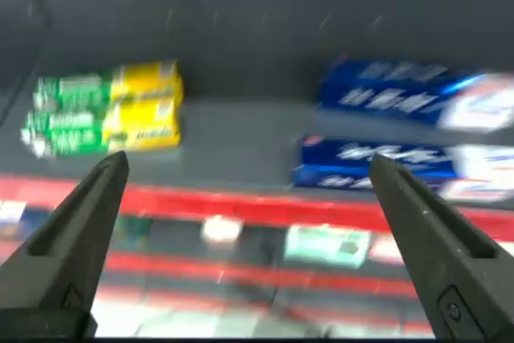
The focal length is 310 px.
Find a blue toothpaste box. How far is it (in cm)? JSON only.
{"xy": [438, 95], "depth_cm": 36.2}
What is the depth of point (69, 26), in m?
0.51
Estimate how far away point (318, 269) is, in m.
0.69
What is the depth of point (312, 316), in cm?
101.0
